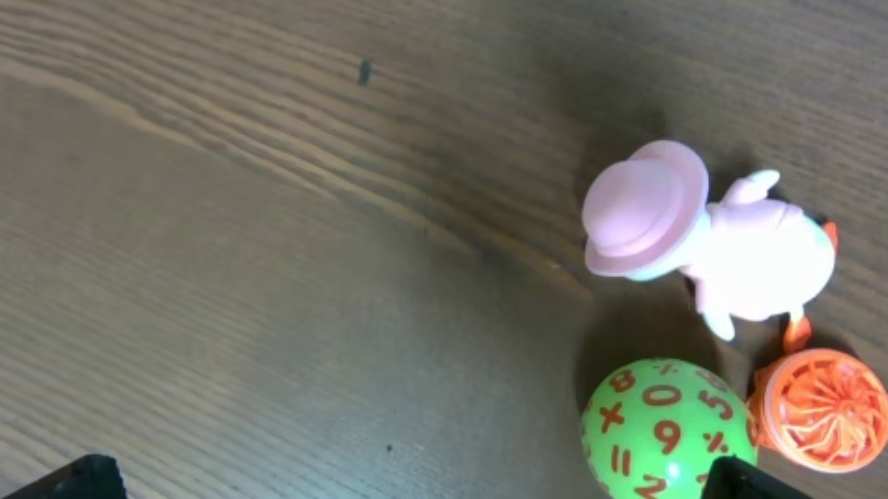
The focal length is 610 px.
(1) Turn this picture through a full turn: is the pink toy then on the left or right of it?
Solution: right
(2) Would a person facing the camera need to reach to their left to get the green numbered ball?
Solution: yes
